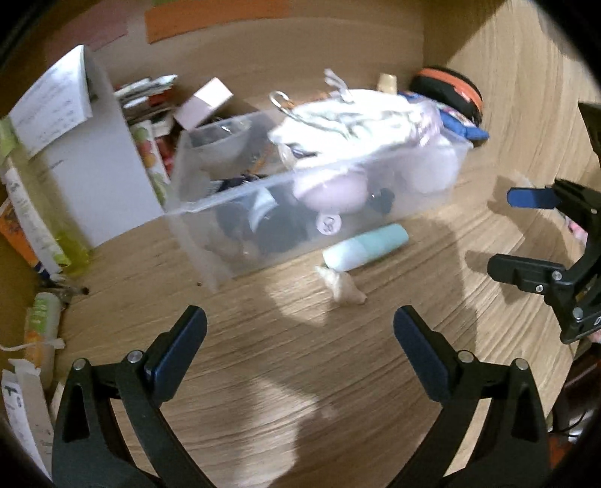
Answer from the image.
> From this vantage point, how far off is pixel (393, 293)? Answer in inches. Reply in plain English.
The range from the camera to pixel (393, 293) is 5.9 inches.
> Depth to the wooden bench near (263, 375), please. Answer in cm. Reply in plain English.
Seen from the camera, the wooden bench near (263, 375) lies at a depth of 11.9 centimetres.
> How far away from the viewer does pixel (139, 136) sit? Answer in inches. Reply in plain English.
Seen from the camera, pixel (139, 136) lies at a depth of 7.2 inches.
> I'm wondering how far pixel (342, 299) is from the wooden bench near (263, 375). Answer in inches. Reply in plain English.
Straight-line distance, the wooden bench near (263, 375) to pixel (342, 299): 2.7 inches.
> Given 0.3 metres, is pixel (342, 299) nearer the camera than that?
yes
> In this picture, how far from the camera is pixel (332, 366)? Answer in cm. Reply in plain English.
The depth of pixel (332, 366) is 12.0 centimetres.
